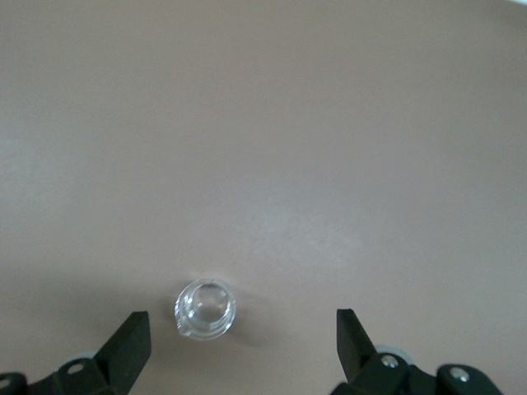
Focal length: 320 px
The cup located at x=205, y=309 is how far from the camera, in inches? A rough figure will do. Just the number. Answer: 13
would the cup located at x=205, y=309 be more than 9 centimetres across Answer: No
